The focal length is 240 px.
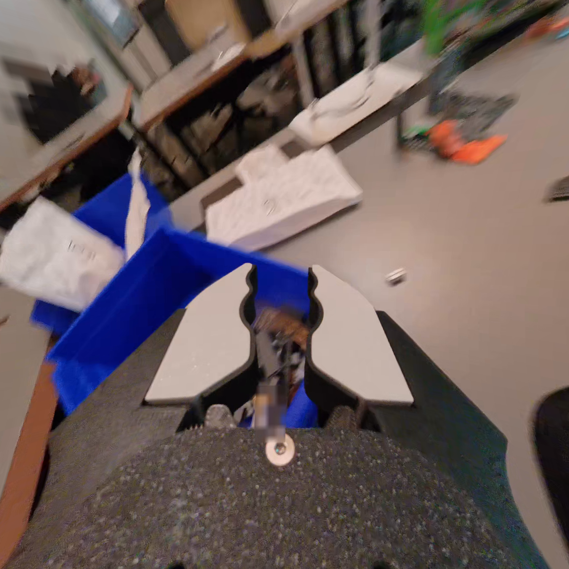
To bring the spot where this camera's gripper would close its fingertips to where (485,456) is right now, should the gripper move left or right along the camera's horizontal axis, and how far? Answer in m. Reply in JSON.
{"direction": "right", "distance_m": 0.045}

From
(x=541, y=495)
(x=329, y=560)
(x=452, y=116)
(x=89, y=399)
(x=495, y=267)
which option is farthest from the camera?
(x=452, y=116)

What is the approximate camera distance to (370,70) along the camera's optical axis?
0.493 m

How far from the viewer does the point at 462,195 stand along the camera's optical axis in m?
0.296

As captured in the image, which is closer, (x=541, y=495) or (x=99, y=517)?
(x=99, y=517)

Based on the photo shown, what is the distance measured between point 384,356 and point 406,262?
0.790 feet

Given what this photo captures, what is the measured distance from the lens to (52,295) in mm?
351

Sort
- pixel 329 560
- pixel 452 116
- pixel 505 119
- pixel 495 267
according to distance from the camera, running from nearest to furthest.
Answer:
pixel 329 560
pixel 495 267
pixel 505 119
pixel 452 116

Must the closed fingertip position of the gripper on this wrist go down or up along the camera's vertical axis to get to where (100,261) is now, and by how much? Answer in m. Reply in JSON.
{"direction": "up", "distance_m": 0.033}

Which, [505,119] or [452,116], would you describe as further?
[452,116]

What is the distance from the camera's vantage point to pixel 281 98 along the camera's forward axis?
92.87 inches

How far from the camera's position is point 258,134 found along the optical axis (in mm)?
2142

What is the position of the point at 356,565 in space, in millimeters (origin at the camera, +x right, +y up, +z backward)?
(11, -43, -36)

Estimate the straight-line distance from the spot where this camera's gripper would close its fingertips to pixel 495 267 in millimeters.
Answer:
236

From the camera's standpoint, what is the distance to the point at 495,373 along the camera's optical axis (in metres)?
0.201

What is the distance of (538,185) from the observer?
0.265 meters

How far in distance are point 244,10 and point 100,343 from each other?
20.76 inches

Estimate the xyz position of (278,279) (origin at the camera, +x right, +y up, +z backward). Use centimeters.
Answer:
(-0.6, 0.5, -24.3)

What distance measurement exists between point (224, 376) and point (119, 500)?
0.031m

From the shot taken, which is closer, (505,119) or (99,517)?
(99,517)

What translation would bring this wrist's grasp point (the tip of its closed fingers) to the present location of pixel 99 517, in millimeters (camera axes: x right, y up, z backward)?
(-30, -48, 104)

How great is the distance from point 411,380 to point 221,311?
0.067m

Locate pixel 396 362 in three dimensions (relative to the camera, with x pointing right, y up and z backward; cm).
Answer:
(3.4, -2.4, -7.3)

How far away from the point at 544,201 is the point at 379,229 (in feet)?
0.538

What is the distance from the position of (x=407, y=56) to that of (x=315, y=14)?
10.51 inches

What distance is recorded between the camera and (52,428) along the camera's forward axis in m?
0.328

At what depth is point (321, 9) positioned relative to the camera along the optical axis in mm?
368
